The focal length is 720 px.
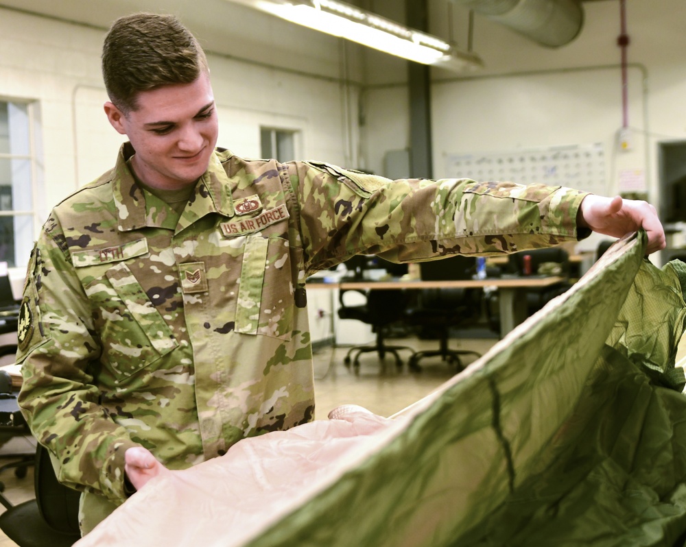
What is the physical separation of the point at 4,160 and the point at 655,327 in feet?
17.5

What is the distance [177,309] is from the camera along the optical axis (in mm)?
1273

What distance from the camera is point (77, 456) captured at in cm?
113

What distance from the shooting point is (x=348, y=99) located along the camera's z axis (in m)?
8.98

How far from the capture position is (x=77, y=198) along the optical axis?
1289 millimetres

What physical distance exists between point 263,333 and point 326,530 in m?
0.86

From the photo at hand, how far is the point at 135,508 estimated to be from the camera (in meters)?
0.86

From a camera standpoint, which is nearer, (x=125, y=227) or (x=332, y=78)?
(x=125, y=227)

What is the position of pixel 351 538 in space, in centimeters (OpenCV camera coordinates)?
(1, 18, 48)

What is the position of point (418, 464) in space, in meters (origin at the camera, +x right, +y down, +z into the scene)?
(0.06, 0.14, 0.54)

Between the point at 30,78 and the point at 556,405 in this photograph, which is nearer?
the point at 556,405

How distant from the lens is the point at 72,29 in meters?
5.60

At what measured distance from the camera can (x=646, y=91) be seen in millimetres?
8234

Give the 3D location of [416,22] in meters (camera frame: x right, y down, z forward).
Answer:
(0.90, -3.05, 8.73)

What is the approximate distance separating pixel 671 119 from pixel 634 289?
25.8 feet

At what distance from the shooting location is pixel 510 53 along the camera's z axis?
8.76 meters

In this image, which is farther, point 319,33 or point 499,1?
point 319,33

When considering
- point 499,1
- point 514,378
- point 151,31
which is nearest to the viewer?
point 514,378

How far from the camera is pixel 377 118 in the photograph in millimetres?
9281

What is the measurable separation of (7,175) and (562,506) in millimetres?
5483

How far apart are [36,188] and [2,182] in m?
0.25

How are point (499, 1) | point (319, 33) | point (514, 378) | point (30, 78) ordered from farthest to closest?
point (319, 33)
point (499, 1)
point (30, 78)
point (514, 378)

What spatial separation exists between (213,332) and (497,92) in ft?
27.0
